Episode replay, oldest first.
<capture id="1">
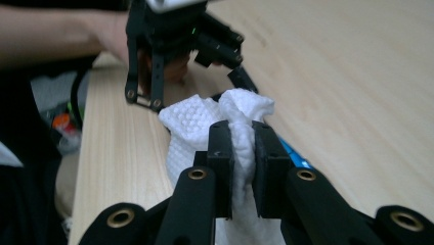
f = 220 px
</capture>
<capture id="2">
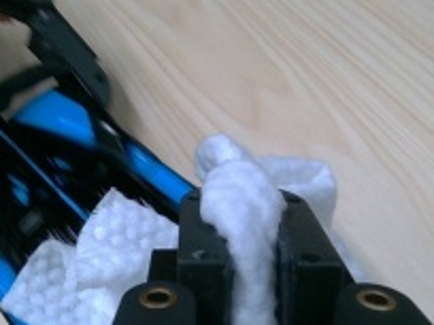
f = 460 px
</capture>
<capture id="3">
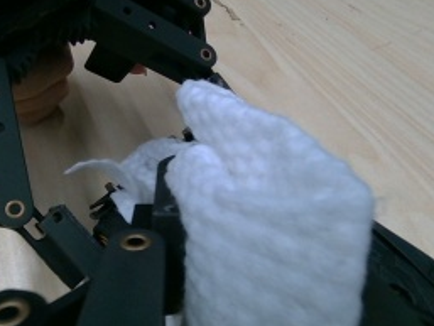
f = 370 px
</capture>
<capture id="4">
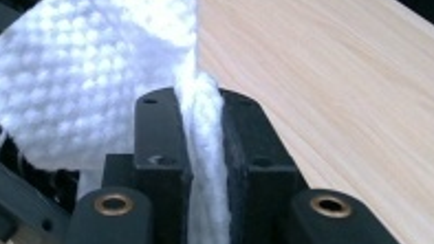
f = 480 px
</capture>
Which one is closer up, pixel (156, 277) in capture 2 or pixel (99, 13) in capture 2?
Pixel (156, 277) in capture 2

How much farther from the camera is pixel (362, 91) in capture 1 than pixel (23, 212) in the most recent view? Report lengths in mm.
130 millimetres

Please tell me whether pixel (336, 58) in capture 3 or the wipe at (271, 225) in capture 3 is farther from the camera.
Pixel (336, 58) in capture 3

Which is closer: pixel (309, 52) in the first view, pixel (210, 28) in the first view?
Pixel (210, 28) in the first view

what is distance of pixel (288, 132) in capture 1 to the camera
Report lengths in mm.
222 millimetres

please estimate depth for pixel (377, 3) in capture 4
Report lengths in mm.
504 millimetres

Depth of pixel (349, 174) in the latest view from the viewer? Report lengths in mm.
334 millimetres

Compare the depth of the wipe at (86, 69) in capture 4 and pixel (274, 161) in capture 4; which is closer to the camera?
Pixel (274, 161) in capture 4

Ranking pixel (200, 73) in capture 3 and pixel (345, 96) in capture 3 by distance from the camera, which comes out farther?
Pixel (345, 96) in capture 3

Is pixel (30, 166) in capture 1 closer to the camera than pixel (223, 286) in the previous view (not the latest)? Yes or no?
No

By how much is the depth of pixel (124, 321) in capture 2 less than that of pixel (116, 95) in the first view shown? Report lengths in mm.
227 millimetres

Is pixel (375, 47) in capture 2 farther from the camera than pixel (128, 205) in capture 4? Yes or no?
Yes

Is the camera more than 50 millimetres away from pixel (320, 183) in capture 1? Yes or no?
Yes

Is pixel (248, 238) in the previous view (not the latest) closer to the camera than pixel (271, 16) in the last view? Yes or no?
Yes

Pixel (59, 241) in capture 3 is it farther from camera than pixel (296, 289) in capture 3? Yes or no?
Yes

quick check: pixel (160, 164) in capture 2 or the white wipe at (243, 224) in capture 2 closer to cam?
The white wipe at (243, 224) in capture 2

